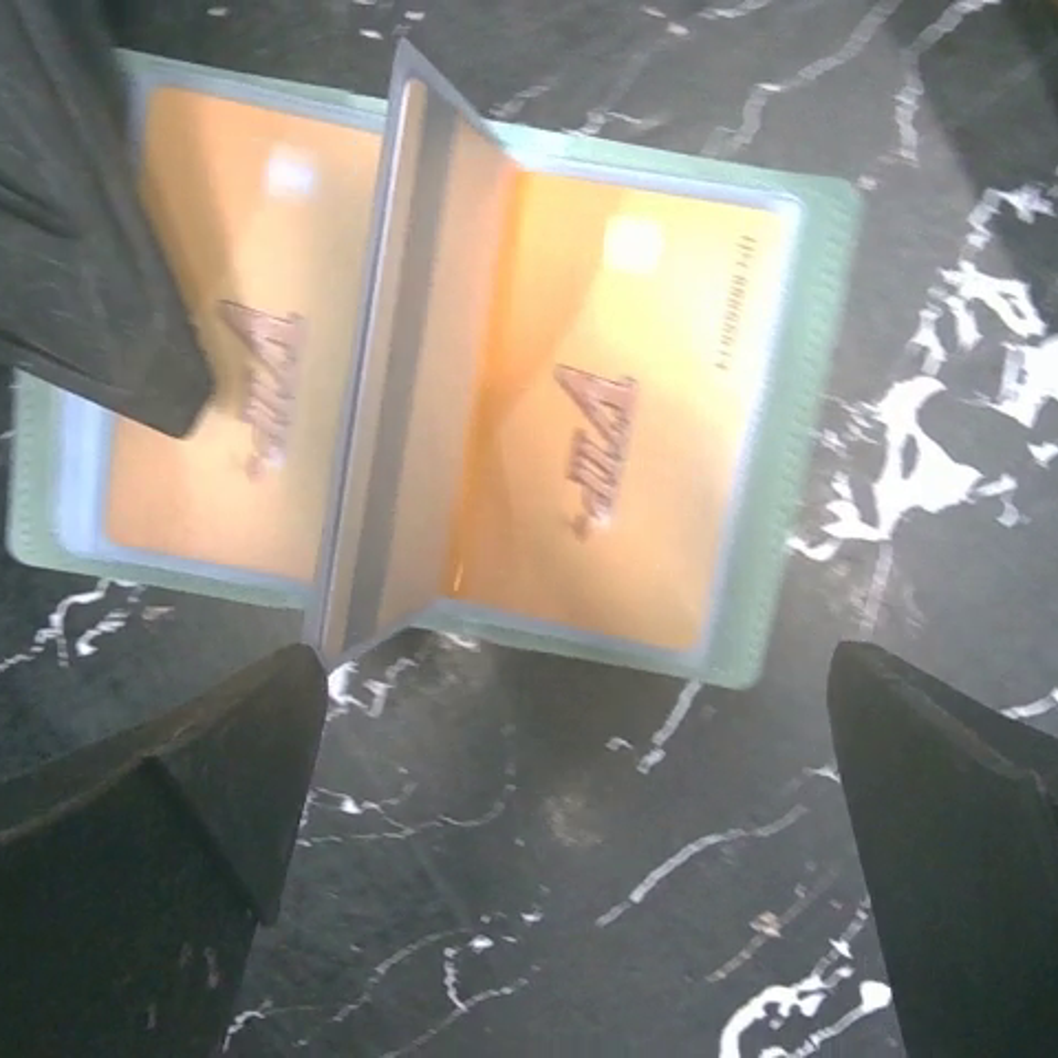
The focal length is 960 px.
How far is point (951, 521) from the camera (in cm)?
20.4
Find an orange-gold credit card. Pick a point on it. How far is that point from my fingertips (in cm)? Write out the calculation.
Where the fingertips would meet: pixel (537, 652), depth ~ 14.9 cm
Orange-gold credit card: pixel (258, 177), depth ~ 17.5 cm
Ahead = object depth - fingertip depth = 17.5 - 14.9 = 2.6 cm
Right of the fingertips ~ -5.3 cm
Down from the fingertips ~ -8.4 cm
Straight-line distance = sqrt(ahead**2 + right**2 + down**2) = sqrt(2.6**2 + (-5.3)**2 + (-8.4)**2) = 10.3 cm
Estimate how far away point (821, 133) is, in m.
0.189
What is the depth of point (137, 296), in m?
0.157
